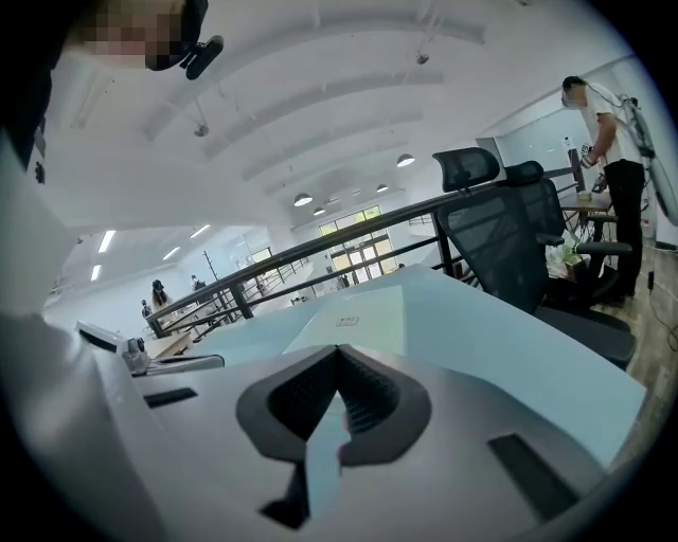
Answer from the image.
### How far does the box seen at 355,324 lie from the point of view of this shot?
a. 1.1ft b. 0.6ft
a

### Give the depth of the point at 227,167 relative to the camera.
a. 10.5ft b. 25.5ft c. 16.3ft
a

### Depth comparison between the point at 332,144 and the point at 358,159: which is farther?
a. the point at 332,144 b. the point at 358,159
b

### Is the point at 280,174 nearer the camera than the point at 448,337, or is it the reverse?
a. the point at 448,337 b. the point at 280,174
a

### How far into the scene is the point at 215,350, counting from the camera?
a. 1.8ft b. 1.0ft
a

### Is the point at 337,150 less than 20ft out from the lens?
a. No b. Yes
b

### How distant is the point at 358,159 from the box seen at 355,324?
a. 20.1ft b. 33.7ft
a

